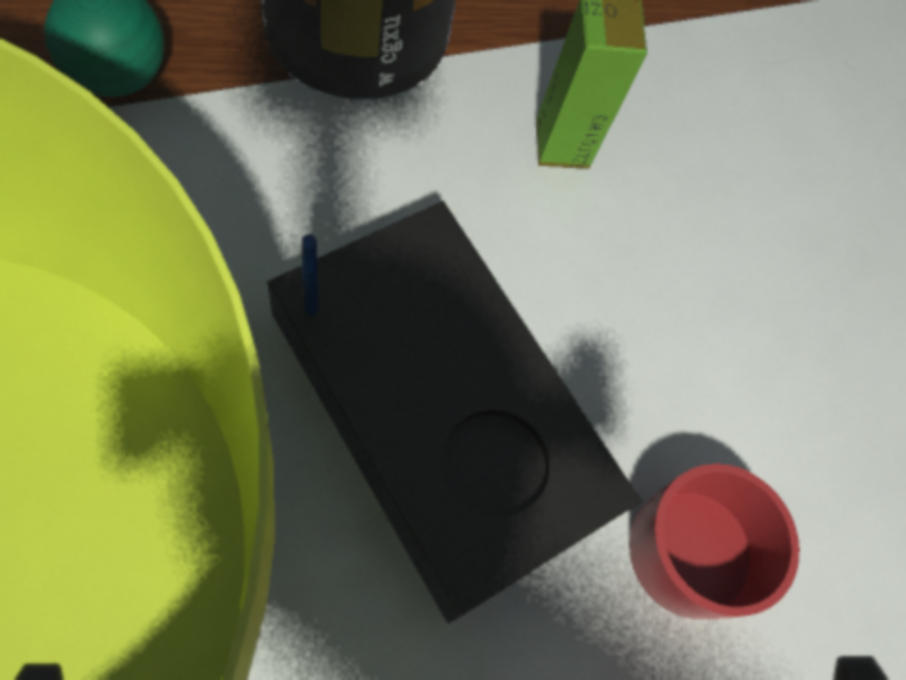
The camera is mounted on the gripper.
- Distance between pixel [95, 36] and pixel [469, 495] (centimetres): 19.7
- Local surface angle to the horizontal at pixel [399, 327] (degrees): 0
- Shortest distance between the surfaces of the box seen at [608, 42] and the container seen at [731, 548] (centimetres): 12.6
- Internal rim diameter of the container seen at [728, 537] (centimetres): 4.0
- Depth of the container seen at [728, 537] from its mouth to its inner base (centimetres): 2.5
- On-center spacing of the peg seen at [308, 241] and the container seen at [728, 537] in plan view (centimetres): 14.6
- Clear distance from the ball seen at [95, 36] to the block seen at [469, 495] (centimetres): 9.5
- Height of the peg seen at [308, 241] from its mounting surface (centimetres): 4.4
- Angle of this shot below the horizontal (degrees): 66
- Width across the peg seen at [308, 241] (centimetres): 0.4
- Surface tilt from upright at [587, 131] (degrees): 0
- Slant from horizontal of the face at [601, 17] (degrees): 0
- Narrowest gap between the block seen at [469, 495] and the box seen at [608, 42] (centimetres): 5.3
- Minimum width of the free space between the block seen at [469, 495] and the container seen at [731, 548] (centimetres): 0.5
